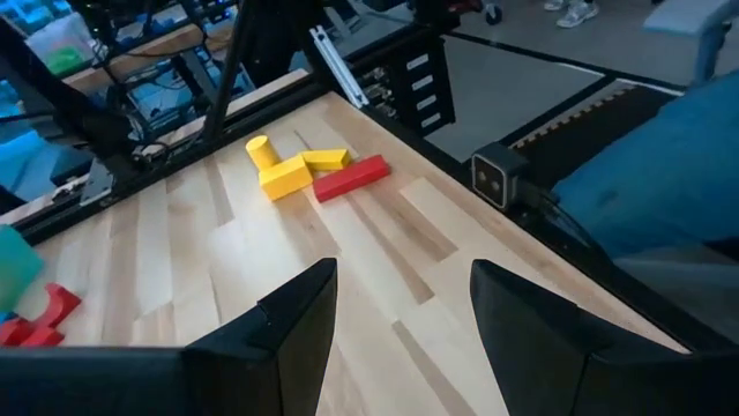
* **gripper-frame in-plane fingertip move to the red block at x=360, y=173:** left by 1.0 inches; down by 2.0 inches
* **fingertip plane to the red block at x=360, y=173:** 12.8 inches
